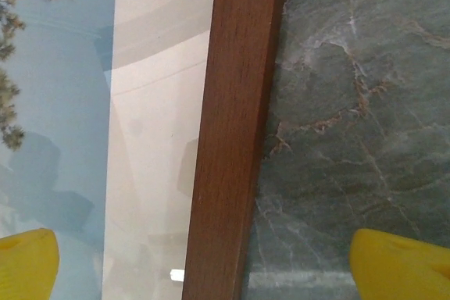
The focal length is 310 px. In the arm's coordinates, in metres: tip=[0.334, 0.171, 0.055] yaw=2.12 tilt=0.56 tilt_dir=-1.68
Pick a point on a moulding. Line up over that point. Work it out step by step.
Moulding: at (235, 140)
Where the gripper would land: (235, 212)
Gap right in the picture ≈ -0.002 m
Gap up in the picture ≈ 0.028 m
Picture right, in the arm's axes = (cos(yaw), sin(yaw)) = (cos(2.12), sin(2.12)) = (-0.522, 0.853)
Picture up, in the arm's axes = (-sin(yaw), cos(yaw)) = (-0.853, -0.522)
Move = gap right × picture right + gap up × picture up = -0.002 × (-0.522, 0.853) + 0.028 × (-0.853, -0.522) = (-0.023, -0.016) m
Target = tip + move = (0.334, 0.171) + (-0.023, -0.016) = (0.311, 0.155) m
Distance to move = √((-0.023)² + (-0.016)²) = 0.028 m
Lined up to begin with (within 0.02 m)? 0.028 ≥ 0.02, so no
